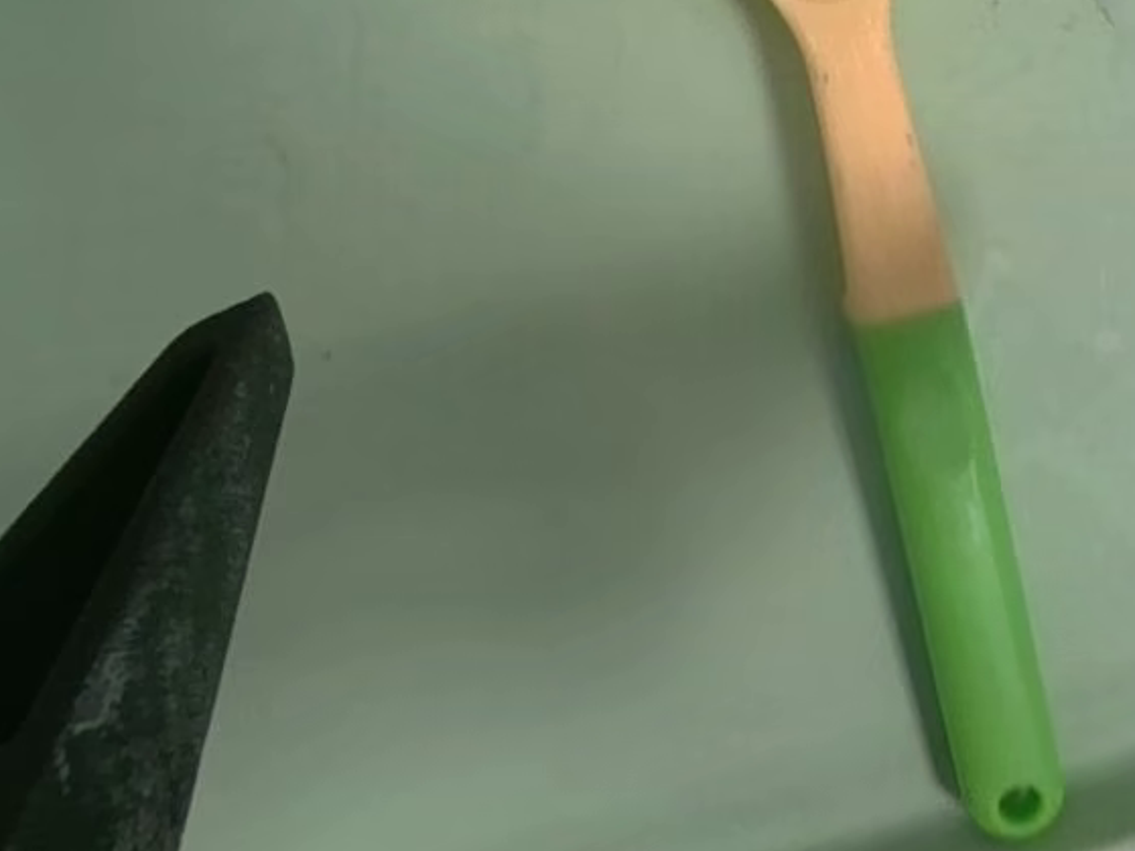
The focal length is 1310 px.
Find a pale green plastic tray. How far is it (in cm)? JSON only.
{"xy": [68, 19], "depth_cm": 17.1}
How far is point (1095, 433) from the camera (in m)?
0.183
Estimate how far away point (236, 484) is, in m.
0.108
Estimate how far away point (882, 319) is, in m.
0.167
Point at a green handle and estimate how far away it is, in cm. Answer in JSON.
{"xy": [914, 354], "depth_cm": 16.8}
